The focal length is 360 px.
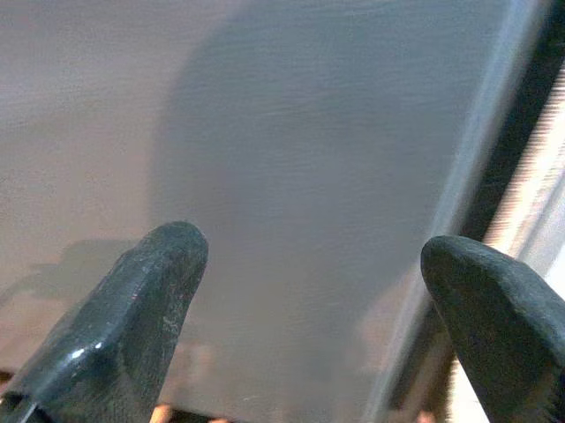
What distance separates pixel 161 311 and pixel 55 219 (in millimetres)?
174

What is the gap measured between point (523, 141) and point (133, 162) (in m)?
0.183

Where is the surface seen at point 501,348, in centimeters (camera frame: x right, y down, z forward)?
(4.1, 2.5, 6.7)

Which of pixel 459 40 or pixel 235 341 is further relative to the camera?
pixel 235 341

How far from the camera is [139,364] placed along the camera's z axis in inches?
2.50

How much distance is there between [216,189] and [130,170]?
4.6 centimetres

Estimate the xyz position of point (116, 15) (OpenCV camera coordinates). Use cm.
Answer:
(-6.8, -8.1, 14.5)

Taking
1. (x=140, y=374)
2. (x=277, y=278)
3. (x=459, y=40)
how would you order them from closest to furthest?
(x=140, y=374) → (x=459, y=40) → (x=277, y=278)

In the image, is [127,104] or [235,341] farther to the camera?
[235,341]

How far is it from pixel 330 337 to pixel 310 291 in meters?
0.041

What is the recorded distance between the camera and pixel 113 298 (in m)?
0.062

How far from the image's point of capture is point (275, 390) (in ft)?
0.863

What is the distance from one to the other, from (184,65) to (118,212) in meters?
0.091

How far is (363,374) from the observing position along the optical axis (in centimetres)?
23.9

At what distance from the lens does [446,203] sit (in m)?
0.168

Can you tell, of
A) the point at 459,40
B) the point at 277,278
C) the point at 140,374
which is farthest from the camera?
the point at 277,278

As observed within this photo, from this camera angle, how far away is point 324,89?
150 mm

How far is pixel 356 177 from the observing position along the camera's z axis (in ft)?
0.551

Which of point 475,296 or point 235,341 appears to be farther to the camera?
point 235,341

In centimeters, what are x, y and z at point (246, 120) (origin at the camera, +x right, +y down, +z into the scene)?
(-1.7, -4.2, 16.1)

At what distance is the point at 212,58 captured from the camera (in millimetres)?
150

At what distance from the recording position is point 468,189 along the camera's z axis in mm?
166
